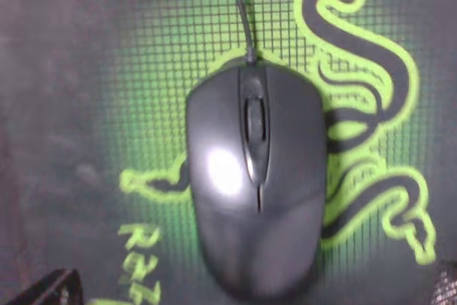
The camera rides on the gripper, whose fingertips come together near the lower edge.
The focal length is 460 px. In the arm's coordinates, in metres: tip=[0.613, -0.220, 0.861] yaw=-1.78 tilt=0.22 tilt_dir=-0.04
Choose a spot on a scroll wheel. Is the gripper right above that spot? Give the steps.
Scroll wheel: at (255, 121)
Spot straight below the gripper: (248, 228)
Gap right in the image ≈ 0.002 m
Gap up in the image ≈ 0.041 m
Image right, in the arm's axes = (cos(yaw), sin(yaw)) = (cos(-1.78), sin(-1.78)) = (-0.208, -0.978)
Image up, in the arm's axes = (-sin(yaw), cos(yaw)) = (0.978, -0.208)
Move = gap right · image right + gap up · image up = 0.002 · (-0.208, -0.978) + 0.041 · (0.978, -0.208) = (0.040, -0.010) m
New position = tip + move = (0.613, -0.220) + (0.040, -0.010) = (0.653, -0.230) m
Length of the move = √(0.040² + (-0.010)²) = 0.041 m
Lined up (within 0.02 m)? 0.041 ≥ 0.02, so no
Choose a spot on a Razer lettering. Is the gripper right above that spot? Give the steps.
Razer lettering: at (151, 294)
Spot straight below the gripper: (248, 228)
Gap right in the image ≈ -0.048 m
Gap up in the image ≈ -0.046 m
Image right, in the arm's axes = (cos(yaw), sin(yaw)) = (cos(-1.78), sin(-1.78)) = (-0.208, -0.978)
Image up, in the arm's axes = (-sin(yaw), cos(yaw)) = (0.978, -0.208)
Move = gap right · image right + gap up · image up = -0.048 · (-0.208, -0.978) + (-0.046) · (0.978, -0.208) = (-0.035, 0.057) m
New position = tip + move = (0.613, -0.220) + (-0.035, 0.057) = (0.578, -0.163) m
Length of the move = √((-0.035)² + 0.057²) = 0.067 m
Lined up (within 0.02 m)? 0.067 ≥ 0.02, so no
